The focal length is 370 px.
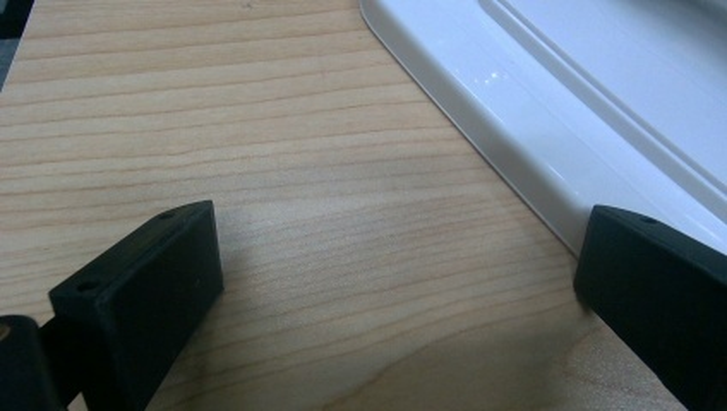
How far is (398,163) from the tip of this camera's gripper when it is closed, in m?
0.02

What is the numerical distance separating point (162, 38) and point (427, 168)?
0.11 meters

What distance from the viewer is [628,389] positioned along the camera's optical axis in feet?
0.29

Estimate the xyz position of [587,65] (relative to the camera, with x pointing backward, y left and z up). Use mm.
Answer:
(-126, -76, 48)

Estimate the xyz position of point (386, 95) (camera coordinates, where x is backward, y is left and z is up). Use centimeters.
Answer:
(-12.5, -0.8, 3.7)

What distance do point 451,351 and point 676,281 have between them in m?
0.05

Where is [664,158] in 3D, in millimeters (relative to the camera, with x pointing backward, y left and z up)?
(-99, -81, 13)

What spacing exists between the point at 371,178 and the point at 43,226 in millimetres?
94

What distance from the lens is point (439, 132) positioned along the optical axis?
119 mm

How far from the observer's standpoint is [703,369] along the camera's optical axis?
0.203 feet

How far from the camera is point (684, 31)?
0.450ft

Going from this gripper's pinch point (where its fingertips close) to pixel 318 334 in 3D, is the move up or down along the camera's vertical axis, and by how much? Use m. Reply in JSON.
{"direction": "down", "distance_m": 0.025}

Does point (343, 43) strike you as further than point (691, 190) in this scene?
Yes

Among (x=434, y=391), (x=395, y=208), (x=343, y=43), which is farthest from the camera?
(x=343, y=43)

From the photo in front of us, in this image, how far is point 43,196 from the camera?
108mm

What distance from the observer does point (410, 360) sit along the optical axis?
3.56 inches

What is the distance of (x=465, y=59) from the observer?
10.9 centimetres

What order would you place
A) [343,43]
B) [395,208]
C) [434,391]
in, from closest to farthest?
[434,391] < [395,208] < [343,43]

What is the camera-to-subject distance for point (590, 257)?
0.273 ft

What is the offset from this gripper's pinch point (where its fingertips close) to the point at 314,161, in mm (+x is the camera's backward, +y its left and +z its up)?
(0, 25, 21)

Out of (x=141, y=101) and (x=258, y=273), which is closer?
(x=258, y=273)

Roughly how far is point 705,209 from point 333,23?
12.8cm

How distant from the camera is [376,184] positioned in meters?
0.11

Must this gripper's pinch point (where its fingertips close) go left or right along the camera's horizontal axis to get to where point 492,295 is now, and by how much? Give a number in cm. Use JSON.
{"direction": "right", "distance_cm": 2.4}

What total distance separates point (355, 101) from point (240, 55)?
0.05 meters

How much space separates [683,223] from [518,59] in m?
0.06
